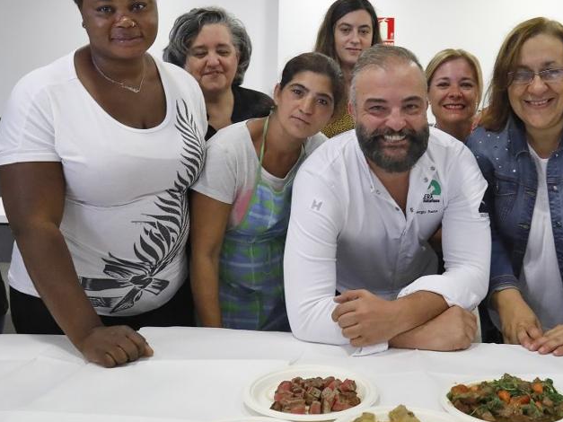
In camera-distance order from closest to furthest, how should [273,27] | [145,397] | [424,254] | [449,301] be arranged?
[145,397]
[449,301]
[424,254]
[273,27]

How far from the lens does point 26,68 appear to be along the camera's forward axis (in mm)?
6780

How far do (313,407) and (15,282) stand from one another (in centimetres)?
113

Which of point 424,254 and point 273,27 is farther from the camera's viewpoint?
point 273,27

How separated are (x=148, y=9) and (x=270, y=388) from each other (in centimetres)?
103

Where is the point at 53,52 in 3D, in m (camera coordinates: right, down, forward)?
(-2.24, -1.60, 6.73)

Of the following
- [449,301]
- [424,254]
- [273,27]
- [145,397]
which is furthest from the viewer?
[273,27]

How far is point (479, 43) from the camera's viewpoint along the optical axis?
5812 mm

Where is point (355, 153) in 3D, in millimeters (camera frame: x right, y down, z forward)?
(214, -167, 1813)

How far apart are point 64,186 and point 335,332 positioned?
78 cm

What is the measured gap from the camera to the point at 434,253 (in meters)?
2.02

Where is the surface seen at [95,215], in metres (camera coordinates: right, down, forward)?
(-0.48, 0.01, 1.78)

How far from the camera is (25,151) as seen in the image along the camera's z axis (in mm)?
1649

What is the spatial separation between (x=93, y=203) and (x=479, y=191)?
1058 millimetres

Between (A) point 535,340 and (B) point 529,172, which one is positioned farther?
(B) point 529,172

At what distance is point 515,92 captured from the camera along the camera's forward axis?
1805mm

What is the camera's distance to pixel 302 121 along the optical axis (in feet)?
6.38

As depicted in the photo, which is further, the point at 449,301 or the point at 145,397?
the point at 449,301

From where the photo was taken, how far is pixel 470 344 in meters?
1.60

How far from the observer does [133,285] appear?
1.91m

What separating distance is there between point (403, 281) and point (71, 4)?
5.79 metres

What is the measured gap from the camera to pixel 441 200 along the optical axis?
1.81 m

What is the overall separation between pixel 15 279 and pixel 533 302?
5.13 feet
